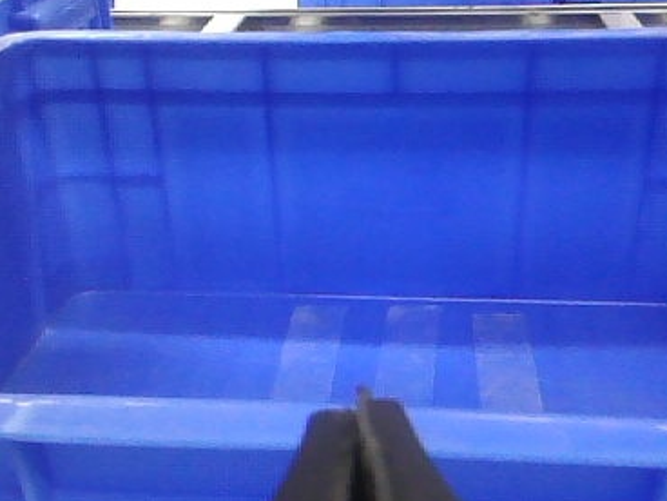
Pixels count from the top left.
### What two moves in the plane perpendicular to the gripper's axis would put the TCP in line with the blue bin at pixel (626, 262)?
right by 15.6 cm / down by 12.5 cm

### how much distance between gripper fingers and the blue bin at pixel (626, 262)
42.1 cm

